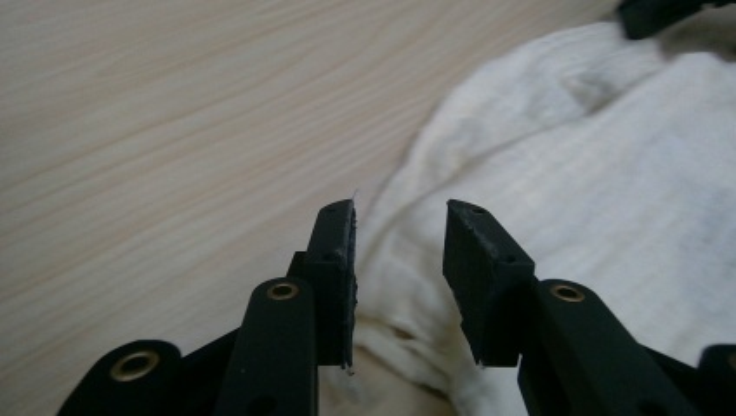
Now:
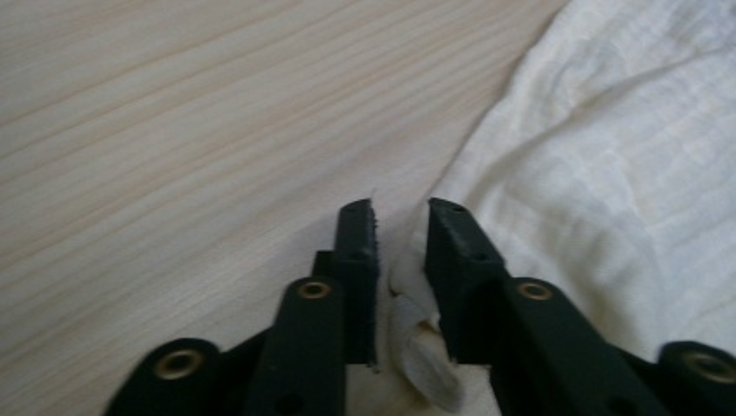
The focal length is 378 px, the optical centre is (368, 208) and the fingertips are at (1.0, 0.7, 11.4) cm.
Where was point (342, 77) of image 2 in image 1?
[294, 141]
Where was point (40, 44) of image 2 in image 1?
[56, 116]
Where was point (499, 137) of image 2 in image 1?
[399, 197]
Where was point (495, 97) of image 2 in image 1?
[396, 166]
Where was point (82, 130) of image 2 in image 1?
[88, 183]
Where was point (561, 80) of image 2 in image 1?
[445, 150]
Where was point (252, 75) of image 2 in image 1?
[227, 138]
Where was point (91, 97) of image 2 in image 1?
[96, 157]
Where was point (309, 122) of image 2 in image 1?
[270, 174]
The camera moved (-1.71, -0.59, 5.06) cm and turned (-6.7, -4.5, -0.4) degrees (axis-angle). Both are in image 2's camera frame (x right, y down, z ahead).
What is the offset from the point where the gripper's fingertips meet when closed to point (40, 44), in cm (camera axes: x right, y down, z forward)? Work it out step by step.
Match in image 1: (56, 116)
Lens distortion: small
Corrected for the turn = (56, 116) rotated by (6.7, 4.5, 0.4) degrees = (94, 73)
Shift in x = 94 - 40 = 54 px
Pixels from centre = 94 - 368 = -274 px
Depth = (focal length * move right - pixels from centre * move ahead) / shift = (378 * (-1.71) - (-274) * 5.06) / 54 = (-646.38 - (-1386.44)) / 54 = 740.06 / 54 = 13.7 cm
Right of the camera: about -12.0 cm
Down from the camera: about -6.1 cm
From the fingertips = (right, down, depth) - fingertips = (-12.0, -6.1, 13.7) - (1.0, 0.7, 11.4) = (-13.0, -6.8, 2.3) cm
Is that point where the fingertips would close? no
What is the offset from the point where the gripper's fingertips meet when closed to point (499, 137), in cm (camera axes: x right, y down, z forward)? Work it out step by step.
Match in image 1: (399, 197)
Lens distortion: small
Corrected for the turn = (399, 197) rotated by (6.7, 4.5, 0.4) degrees = (430, 152)
Shift in x = 430 - 499 = -69 px
Pixels from centre = 430 - 368 = 62 px
Depth = (focal length * move right - pixels from centre * move ahead) / shift = (378 * (-1.71) - 62 * 5.06) / (-69) = (-646.38 - 313.72) / (-69) = -960.1 / (-69) = 13.9 cm
Right of the camera = (x - centre x) * depth / focal length = (499 - 368) * 13.9 / 378 = 4.8 cm
Down from the camera = (y - centre y) * depth / focal length = (137 - 208) * 13.9 / 378 = -2.6 cm
From the fingertips = (right, down, depth) - fingertips = (4.8, -2.6, 13.9) - (1.0, 0.7, 11.4) = (3.8, -3.3, 2.5) cm
Is that point where the fingertips would close? no
